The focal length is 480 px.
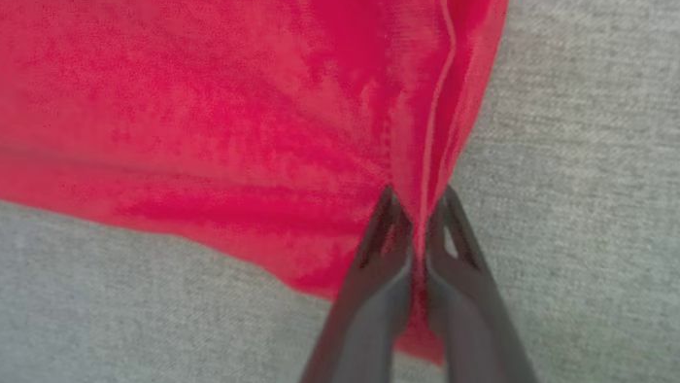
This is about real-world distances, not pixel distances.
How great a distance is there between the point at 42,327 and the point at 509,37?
0.517 feet

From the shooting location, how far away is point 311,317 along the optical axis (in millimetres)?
126

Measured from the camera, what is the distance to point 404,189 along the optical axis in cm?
9.6

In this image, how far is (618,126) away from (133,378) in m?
0.147

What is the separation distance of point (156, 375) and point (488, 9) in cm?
13.3

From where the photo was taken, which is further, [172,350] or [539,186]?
[172,350]

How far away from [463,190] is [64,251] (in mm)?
113

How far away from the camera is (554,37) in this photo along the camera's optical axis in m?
0.093

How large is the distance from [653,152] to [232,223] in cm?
9.6

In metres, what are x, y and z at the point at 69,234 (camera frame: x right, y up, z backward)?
(-0.074, -0.012, -0.142)

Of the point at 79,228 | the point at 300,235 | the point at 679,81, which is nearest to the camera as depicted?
the point at 679,81

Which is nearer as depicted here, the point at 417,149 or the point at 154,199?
the point at 417,149

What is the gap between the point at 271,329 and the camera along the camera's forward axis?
13.0 centimetres

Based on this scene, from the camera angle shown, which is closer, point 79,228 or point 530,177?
point 530,177

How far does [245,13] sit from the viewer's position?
0.108m

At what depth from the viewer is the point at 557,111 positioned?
9.5 cm

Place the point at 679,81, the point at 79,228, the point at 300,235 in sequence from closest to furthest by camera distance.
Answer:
the point at 679,81
the point at 300,235
the point at 79,228

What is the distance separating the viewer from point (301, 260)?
0.116 m

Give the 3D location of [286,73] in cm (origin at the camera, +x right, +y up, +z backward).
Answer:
(-1.2, 2.7, -10.8)

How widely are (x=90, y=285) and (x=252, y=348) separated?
50mm

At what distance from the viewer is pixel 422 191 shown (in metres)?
0.094

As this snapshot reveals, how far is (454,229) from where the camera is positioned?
89mm

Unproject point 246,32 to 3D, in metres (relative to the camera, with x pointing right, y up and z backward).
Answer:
(-0.021, 0.036, -0.109)
